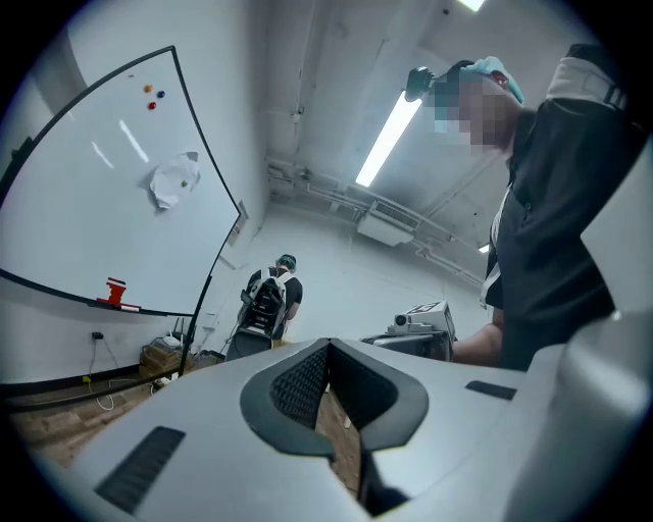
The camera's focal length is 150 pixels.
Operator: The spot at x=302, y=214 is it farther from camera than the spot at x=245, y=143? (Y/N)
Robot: Y
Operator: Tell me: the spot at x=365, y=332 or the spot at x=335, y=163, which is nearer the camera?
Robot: The spot at x=335, y=163
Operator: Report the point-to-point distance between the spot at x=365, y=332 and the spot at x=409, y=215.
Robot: 2.20 m
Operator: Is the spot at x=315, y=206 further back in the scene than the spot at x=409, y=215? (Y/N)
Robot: Y
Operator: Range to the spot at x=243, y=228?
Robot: 2.20 m
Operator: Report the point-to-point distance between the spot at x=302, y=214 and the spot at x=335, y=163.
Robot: 1.23 m
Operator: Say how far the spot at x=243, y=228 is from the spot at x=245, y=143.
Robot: 1.23 m
